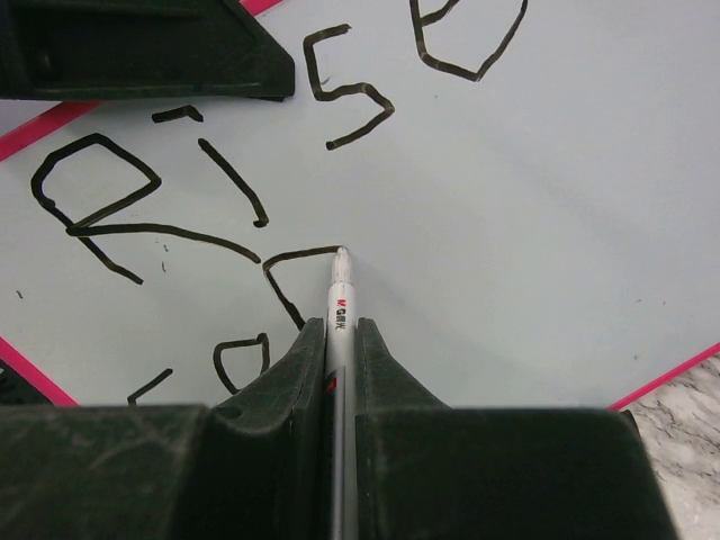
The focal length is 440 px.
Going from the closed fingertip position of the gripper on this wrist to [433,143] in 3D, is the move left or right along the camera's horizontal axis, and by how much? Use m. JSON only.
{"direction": "right", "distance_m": 0.035}

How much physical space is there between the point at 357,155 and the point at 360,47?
38 millimetres

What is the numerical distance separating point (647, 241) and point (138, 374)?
0.253 meters

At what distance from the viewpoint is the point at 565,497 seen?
31 mm

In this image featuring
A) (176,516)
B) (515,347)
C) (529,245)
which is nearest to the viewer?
(176,516)

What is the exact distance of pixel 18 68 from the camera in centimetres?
11.9

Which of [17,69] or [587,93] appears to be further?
[587,93]

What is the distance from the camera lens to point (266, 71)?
0.149 m

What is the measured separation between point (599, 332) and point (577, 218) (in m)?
0.073

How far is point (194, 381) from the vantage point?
0.195 meters

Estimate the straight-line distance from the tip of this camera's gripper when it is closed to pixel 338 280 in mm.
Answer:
23

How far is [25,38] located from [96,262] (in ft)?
0.251

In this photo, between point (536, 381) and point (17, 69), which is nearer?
point (17, 69)

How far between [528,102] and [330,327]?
0.410 feet

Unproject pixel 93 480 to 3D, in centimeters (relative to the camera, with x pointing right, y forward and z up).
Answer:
(-2.0, 3.2, -1.5)

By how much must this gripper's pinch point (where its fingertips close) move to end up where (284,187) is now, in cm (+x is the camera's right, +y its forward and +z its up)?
(-2.5, 2.3, 5.3)

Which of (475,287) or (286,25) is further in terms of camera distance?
(475,287)

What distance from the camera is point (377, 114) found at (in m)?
0.169

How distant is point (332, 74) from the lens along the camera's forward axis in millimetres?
160

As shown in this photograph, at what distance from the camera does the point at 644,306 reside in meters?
0.243

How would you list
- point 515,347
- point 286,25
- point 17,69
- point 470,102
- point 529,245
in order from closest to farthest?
point 17,69, point 286,25, point 470,102, point 529,245, point 515,347

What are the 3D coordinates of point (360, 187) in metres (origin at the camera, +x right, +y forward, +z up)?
(-0.001, 0.179, 0.034)

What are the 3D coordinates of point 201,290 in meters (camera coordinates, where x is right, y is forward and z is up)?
(-0.066, 0.180, -0.008)

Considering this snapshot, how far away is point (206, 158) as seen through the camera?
0.161 meters

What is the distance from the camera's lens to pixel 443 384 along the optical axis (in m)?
0.230

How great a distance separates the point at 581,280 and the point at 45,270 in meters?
0.238

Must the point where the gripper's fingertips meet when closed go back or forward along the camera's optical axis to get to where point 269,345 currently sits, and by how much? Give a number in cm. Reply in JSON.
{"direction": "forward", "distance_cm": 4.8}
